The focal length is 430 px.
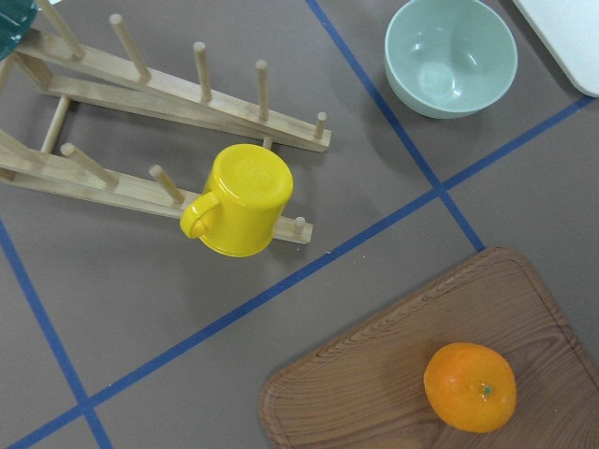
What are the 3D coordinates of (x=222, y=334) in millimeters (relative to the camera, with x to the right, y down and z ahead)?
(-74, 104, 417)

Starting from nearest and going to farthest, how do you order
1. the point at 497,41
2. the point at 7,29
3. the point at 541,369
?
the point at 7,29
the point at 541,369
the point at 497,41

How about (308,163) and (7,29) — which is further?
(308,163)

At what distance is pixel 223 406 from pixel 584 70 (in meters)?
0.537

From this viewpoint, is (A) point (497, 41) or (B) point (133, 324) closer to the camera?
(B) point (133, 324)

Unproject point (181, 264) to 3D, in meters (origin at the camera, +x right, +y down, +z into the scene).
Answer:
(-0.117, 0.037, 0.429)

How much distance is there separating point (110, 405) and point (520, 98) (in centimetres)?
53.2

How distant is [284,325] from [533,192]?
300 mm

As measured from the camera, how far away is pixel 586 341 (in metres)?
0.432

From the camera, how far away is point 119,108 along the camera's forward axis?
0.456 meters

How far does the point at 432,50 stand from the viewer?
48.0 cm

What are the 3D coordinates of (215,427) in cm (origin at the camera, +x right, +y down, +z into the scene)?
(-7.7, 18.5, 39.9)

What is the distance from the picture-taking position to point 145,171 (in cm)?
44.6

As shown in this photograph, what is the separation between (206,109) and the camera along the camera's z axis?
41.8 cm

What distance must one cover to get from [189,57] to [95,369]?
334 millimetres

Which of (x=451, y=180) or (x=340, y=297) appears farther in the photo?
(x=451, y=180)

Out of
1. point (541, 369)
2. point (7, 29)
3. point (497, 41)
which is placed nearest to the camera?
point (7, 29)

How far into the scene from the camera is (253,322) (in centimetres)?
42.1

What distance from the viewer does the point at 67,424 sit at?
392mm

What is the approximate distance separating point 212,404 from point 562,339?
1.116ft

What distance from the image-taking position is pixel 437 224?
453 millimetres

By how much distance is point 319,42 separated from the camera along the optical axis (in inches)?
19.27

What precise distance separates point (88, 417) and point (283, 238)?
0.241m
